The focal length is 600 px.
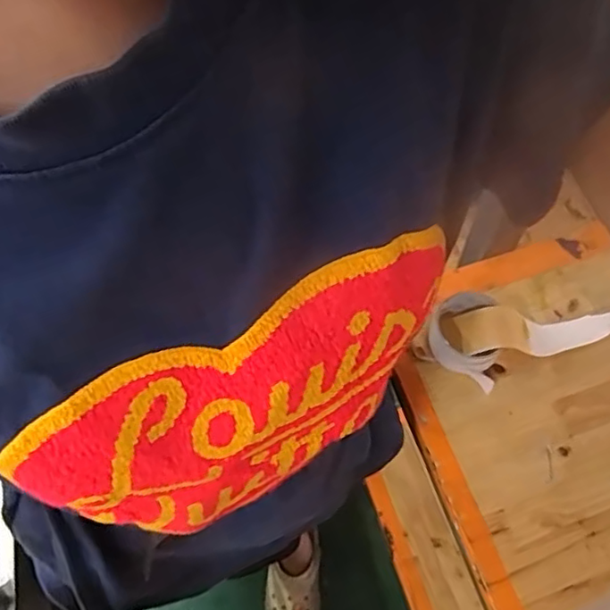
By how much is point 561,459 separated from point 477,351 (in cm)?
14.1

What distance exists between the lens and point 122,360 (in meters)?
0.238

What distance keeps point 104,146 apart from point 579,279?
69.8cm

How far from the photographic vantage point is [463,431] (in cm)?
65.2

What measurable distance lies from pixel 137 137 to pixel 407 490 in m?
1.147

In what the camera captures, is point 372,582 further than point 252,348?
Yes

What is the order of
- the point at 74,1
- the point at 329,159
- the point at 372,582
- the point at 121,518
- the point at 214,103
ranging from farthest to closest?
1. the point at 372,582
2. the point at 121,518
3. the point at 329,159
4. the point at 214,103
5. the point at 74,1

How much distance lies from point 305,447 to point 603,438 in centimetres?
46.8

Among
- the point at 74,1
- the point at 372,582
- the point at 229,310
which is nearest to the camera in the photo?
the point at 74,1

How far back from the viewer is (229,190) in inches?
7.82

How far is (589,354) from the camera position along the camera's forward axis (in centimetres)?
69.3

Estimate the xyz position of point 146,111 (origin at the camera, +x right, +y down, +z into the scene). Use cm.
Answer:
(-4.6, -5.6, 17.3)

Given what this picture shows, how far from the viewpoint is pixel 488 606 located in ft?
1.940

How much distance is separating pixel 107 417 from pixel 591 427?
1.884ft

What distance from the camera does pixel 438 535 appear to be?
117.7 centimetres

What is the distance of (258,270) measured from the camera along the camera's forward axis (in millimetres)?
227

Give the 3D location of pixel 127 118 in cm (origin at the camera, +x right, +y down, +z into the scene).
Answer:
(-5.1, -5.4, 17.2)

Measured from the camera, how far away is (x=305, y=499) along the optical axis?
0.512m

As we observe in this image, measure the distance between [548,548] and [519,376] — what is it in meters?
0.178

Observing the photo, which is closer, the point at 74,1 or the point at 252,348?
the point at 74,1

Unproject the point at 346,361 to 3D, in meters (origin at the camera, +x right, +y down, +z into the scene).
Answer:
(0.019, 0.025, 0.270)

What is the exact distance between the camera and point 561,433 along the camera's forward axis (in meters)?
0.651

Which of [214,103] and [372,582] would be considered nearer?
[214,103]
